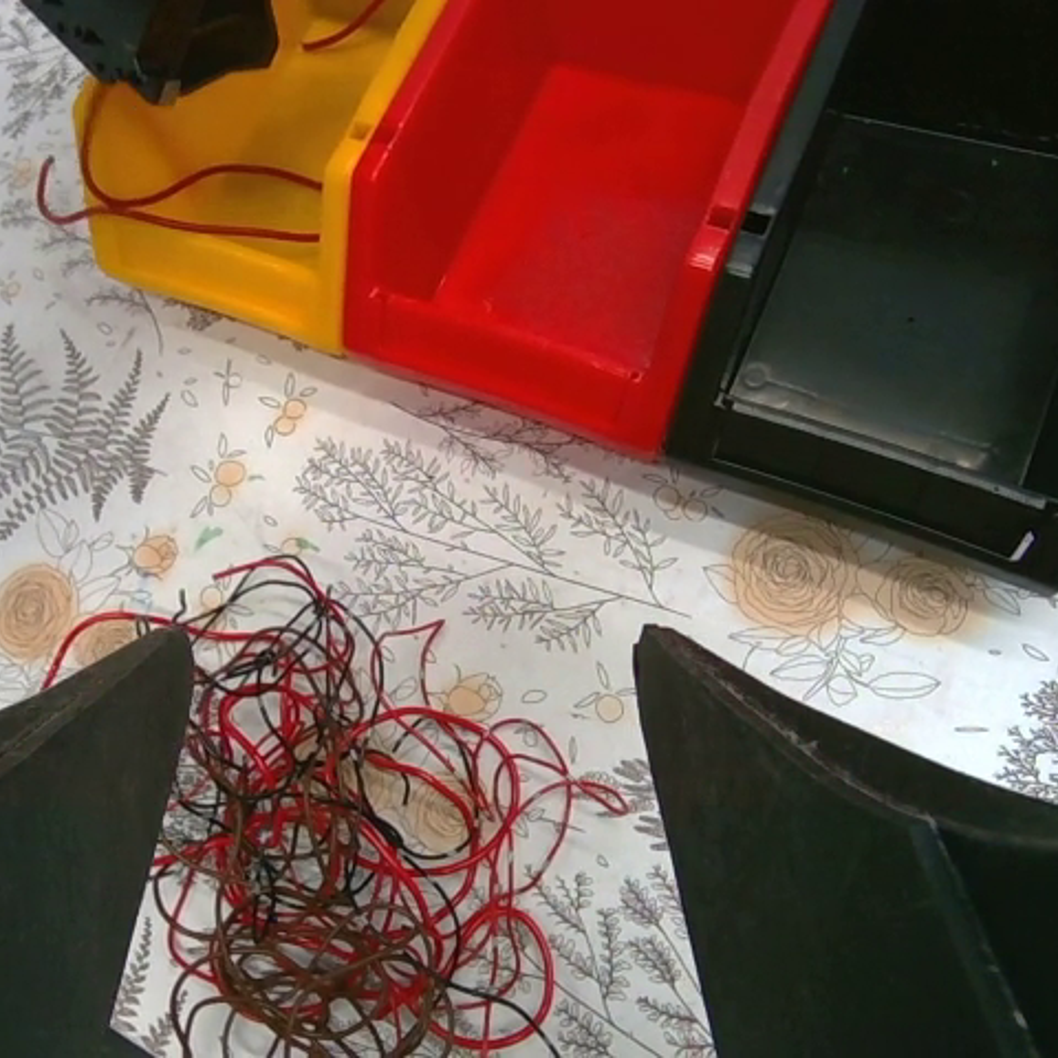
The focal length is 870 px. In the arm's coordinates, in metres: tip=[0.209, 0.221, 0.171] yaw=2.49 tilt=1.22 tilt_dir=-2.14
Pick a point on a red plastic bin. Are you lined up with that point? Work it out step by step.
Red plastic bin: at (554, 186)
Spot straight below the gripper: (524, 743)
Gap right in the picture ≈ 0.023 m
Gap up in the picture ≈ 0.221 m
Picture right, in the arm's axes = (cos(yaw), sin(yaw)) = (cos(2.49), sin(2.49)) = (-0.795, 0.606)
Picture up, in the arm's axes = (-sin(yaw), cos(yaw)) = (-0.606, -0.795)
Move = gap right * picture right + gap up * picture up = 0.023 * (-0.795, 0.606) + 0.221 * (-0.606, -0.795) = (-0.152, -0.162) m
Target = tip + move = (0.209, 0.221) + (-0.152, -0.162) = (0.057, 0.059) m
Distance to move = sqrt((-0.152)^2 + (-0.162)^2) = 0.222 m
Lined up (within 0.02 m)? 0.222 >= 0.02, so no
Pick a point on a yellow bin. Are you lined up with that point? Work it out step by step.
Yellow bin: at (303, 115)
Spot straight below the gripper: (524, 743)
Gap right in the picture ≈ -0.088 m
Gap up in the picture ≈ 0.280 m
Picture right, in the arm's axes = (cos(yaw), sin(yaw)) = (cos(2.49), sin(2.49)) = (-0.795, 0.606)
Picture up, in the arm's axes = (-sin(yaw), cos(yaw)) = (-0.606, -0.795)
Move = gap right * picture right + gap up * picture up = -0.088 * (-0.795, 0.606) + 0.280 * (-0.606, -0.795) = (-0.100, -0.276) m
Target = tip + move = (0.209, 0.221) + (-0.100, -0.276) = (0.109, -0.055) m
Distance to move = sqrt((-0.100)^2 + (-0.276)^2) = 0.294 m
Lined up (within 0.02 m)? 0.294 >= 0.02, so no
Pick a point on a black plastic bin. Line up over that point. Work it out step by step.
Black plastic bin: at (911, 358)
Spot straight below the gripper: (524, 743)
Gap right in the picture ≈ 0.142 m
Gap up in the picture ≈ 0.127 m
Picture right, in the arm's axes = (cos(yaw), sin(yaw)) = (cos(2.49), sin(2.49)) = (-0.795, 0.606)
Picture up, in the arm's axes = (-sin(yaw), cos(yaw)) = (-0.606, -0.795)
Move = gap right * picture right + gap up * picture up = 0.142 * (-0.795, 0.606) + 0.127 * (-0.606, -0.795) = (-0.190, -0.015) m
Target = tip + move = (0.209, 0.221) + (-0.190, -0.015) = (0.019, 0.206) m
Distance to move = sqrt((-0.190)^2 + (-0.015)^2) = 0.191 m
Lined up before moving (within 0.02 m)? 0.191 >= 0.02, so no
